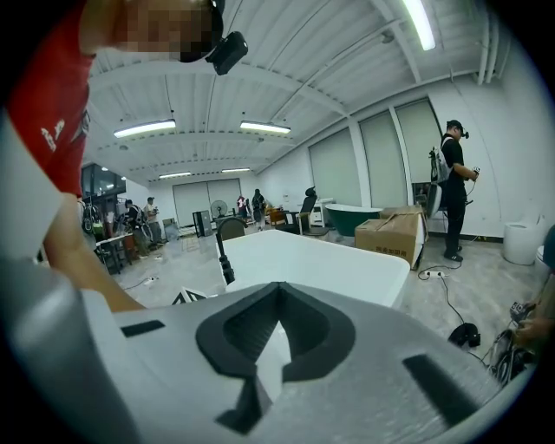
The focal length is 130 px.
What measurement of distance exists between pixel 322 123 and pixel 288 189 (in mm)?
2574

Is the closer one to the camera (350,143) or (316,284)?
(316,284)

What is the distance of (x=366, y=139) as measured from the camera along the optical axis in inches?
90.76

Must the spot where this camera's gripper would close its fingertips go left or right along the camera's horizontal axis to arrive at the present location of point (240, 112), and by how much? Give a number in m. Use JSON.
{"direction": "left", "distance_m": 0.767}

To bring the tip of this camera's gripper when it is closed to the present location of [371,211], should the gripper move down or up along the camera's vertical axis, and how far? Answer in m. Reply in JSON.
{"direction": "up", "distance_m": 0.195}

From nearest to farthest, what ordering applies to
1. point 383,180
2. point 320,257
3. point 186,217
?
point 320,257 → point 383,180 → point 186,217

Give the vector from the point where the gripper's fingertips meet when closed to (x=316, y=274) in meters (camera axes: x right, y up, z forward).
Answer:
(0.197, -0.220, 0.494)

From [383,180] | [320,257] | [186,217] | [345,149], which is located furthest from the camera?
[186,217]

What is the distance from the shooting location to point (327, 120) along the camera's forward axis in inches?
105.55

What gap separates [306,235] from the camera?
1.847m

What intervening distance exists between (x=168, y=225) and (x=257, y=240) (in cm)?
597.8

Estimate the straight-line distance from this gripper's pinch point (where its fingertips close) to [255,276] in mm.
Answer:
638

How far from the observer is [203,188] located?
5.017 m

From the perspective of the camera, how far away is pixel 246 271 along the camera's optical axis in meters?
0.735

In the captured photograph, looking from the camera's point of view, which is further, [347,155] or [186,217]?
[186,217]

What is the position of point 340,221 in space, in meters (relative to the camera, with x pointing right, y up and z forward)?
(1.298, -0.058, 2.584)

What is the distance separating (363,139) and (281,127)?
1.864 meters

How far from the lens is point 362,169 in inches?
98.50

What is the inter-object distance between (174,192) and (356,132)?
21.247 ft

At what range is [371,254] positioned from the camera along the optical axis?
25.09 inches

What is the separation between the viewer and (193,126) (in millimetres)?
2224

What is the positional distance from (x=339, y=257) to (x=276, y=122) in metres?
3.341

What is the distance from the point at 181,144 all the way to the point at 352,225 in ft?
15.064

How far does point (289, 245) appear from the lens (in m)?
1.023

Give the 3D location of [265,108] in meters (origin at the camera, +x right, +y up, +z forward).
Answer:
(-0.257, 2.275, 2.233)

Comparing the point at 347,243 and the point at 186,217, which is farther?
the point at 186,217

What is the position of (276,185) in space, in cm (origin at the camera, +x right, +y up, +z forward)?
(-8.6, 143.5, 546.3)
